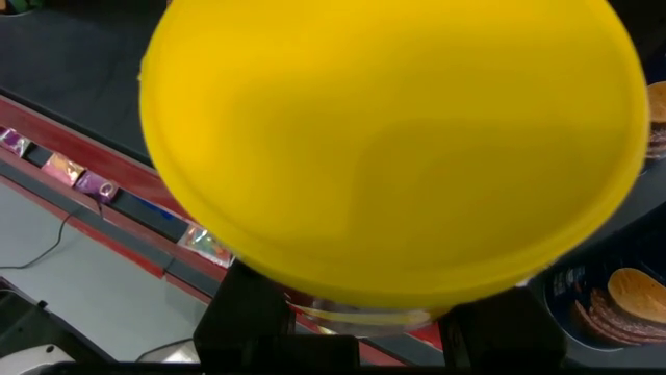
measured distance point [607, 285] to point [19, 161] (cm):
119.5
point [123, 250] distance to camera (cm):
116.0
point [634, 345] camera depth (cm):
20.8
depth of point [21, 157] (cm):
87.3
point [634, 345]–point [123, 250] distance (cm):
130.4
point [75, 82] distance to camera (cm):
39.8
